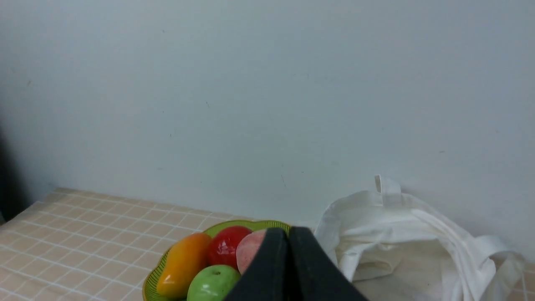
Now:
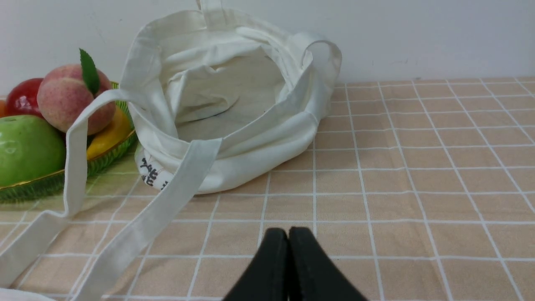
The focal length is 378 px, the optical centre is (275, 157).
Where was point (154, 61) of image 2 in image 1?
[333, 236]
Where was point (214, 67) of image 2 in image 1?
[385, 245]
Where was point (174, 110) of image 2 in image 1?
hidden
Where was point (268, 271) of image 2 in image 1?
on the gripper
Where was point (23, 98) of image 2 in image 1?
[224, 243]
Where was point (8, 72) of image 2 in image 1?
[206, 195]
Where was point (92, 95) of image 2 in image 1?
hidden
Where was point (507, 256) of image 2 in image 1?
out of view
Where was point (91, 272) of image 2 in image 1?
out of view
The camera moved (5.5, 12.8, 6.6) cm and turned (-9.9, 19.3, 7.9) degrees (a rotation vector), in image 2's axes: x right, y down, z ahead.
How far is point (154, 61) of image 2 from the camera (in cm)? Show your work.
In image 1: (333, 236)
Lens distortion: small
Without the rotation = (333, 236) rotated by (9.9, -19.3, -7.9) degrees = (210, 170)
Shift in y = 170 - 61 = 109 px
Pixels from centre = 170 - 157 = 13 px
Depth = (focal length * move down - pixels from centre * move ahead) / shift = (378 * 12.8 - 13 * 6.6) / 109 = (4838.4 - 85.8) / 109 = 4752.6 / 109 = 43.6 cm
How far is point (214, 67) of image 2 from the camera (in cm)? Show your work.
In image 1: (385, 245)
Lens distortion: small
Without the rotation = (385, 245) rotated by (9.9, -19.3, -7.9) degrees = (260, 169)
Shift in y = 169 - 67 = 102 px
Pixels from centre = 169 - 157 = 12 px
Depth = (focal length * move down - pixels from centre * move ahead) / shift = (378 * 12.8 - 12 * 6.6) / 102 = (4838.4 - 79.2) / 102 = 4759.2 / 102 = 46.7 cm
